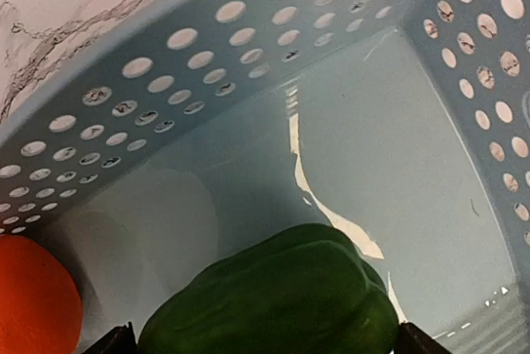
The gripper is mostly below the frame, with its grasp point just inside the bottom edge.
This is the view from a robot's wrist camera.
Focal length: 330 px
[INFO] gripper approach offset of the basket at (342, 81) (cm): 8.5
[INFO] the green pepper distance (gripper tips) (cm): 1.7
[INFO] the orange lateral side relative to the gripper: left
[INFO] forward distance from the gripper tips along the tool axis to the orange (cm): 0.7
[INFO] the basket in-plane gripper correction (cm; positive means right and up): (+3.6, +6.7)
